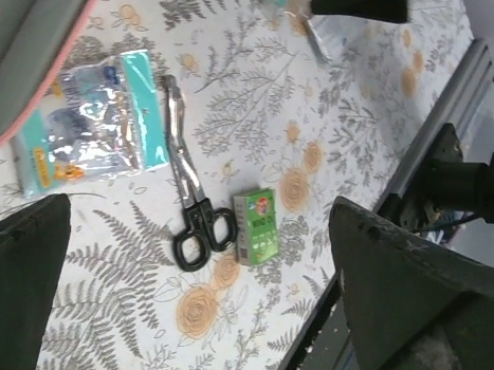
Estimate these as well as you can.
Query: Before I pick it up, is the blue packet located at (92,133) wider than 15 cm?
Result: No.
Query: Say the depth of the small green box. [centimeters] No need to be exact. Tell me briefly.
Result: Roughly 37 cm.
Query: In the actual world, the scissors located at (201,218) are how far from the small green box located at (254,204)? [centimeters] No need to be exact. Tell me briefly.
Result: 5 cm
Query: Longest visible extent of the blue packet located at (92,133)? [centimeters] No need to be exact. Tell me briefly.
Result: close to 9 cm
